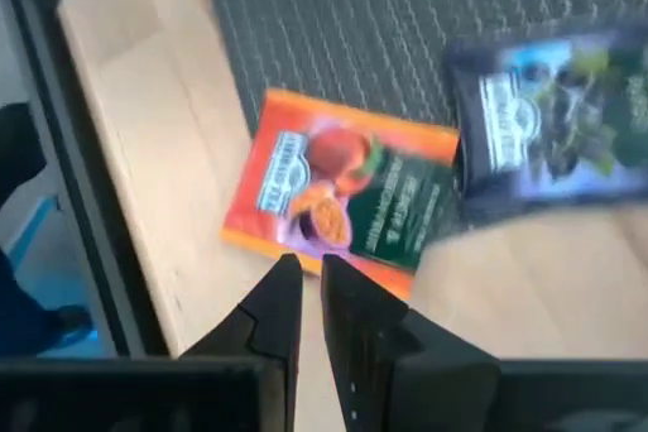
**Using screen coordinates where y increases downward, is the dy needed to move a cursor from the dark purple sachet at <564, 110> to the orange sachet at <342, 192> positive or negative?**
Positive

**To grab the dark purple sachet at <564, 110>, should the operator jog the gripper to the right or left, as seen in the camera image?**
Right

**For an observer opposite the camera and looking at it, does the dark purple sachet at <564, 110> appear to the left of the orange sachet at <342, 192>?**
Yes

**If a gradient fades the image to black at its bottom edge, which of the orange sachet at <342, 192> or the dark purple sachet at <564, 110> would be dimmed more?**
The orange sachet

